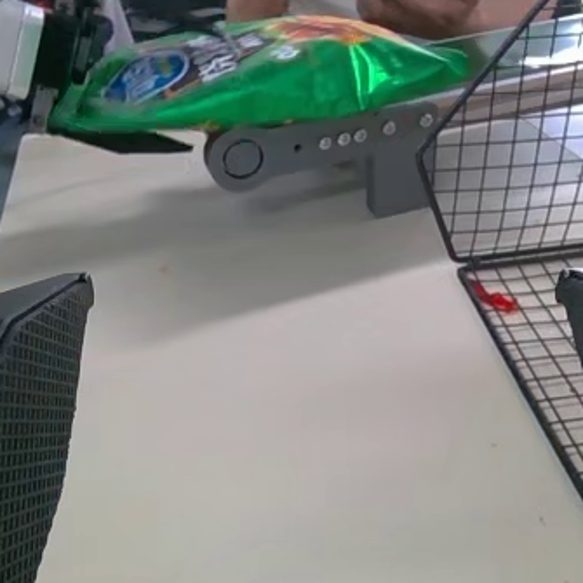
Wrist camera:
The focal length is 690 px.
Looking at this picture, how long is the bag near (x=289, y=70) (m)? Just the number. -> 0.230
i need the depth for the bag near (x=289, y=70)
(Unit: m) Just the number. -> 0.362
